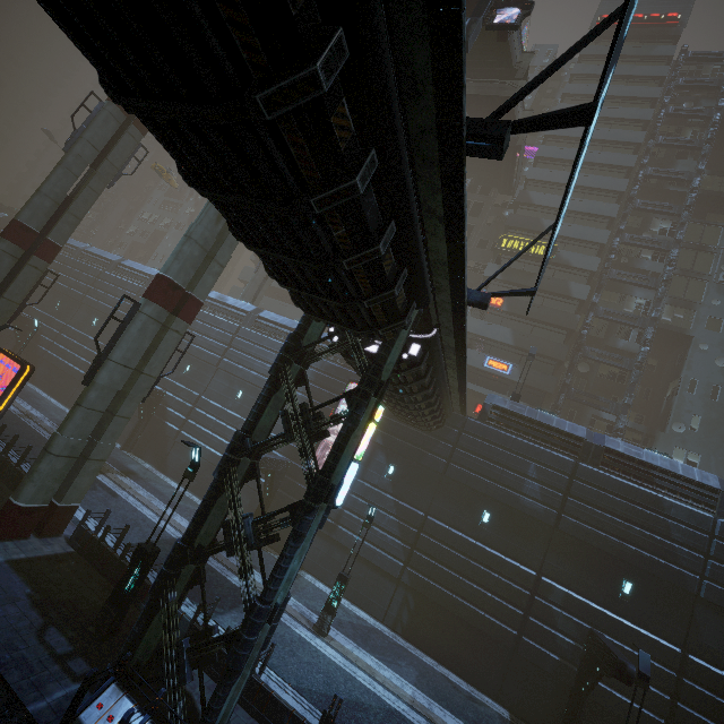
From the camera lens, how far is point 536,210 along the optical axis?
35844mm

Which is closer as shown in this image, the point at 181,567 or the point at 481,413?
the point at 181,567

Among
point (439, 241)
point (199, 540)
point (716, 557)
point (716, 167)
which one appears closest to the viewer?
point (439, 241)

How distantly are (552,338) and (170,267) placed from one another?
29588 millimetres

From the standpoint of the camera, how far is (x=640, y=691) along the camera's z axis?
15516 mm

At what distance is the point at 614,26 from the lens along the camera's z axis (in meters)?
40.7

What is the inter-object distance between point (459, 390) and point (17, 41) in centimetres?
12381

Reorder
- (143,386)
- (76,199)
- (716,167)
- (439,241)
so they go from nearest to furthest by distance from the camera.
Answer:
(439,241) < (143,386) < (76,199) < (716,167)

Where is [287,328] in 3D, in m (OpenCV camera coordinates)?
(-5.64, -2.54, 27.53)

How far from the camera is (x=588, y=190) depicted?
3519 cm

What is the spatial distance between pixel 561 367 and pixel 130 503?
33927mm

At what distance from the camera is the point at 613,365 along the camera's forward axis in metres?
30.2

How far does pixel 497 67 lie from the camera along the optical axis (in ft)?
84.0

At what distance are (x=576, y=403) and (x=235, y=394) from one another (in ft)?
92.9

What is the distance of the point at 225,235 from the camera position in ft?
50.9

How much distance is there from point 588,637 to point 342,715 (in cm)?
1214

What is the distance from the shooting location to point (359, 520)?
2089 centimetres

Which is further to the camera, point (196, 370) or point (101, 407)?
point (196, 370)

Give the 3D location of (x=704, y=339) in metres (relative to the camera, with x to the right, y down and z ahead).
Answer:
(28.91, -1.86, 30.58)

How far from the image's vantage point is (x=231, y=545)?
342 inches

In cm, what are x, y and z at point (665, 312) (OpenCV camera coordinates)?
(2698, -437, 3216)

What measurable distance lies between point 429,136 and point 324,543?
21.4 m

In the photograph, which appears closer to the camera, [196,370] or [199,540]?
[199,540]
